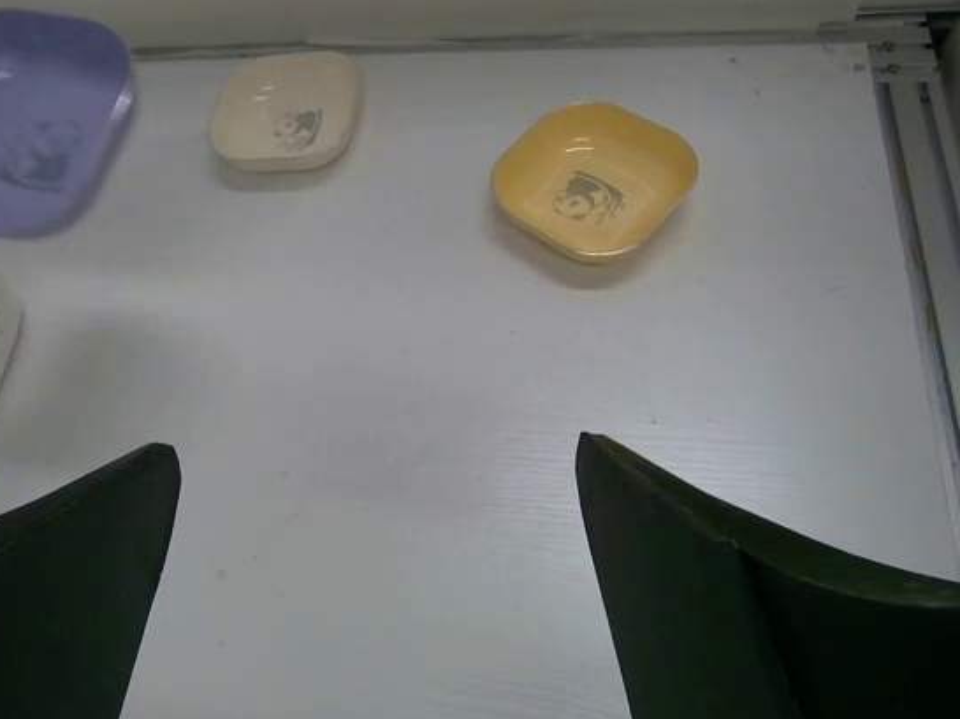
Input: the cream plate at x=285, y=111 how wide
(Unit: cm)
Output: ~14.0 centimeters
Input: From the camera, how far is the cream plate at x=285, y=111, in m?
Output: ~0.695 meters
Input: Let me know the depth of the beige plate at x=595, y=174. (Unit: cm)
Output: ~59.0 centimeters
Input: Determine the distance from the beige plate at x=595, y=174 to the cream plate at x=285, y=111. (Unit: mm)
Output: ~314 millimeters
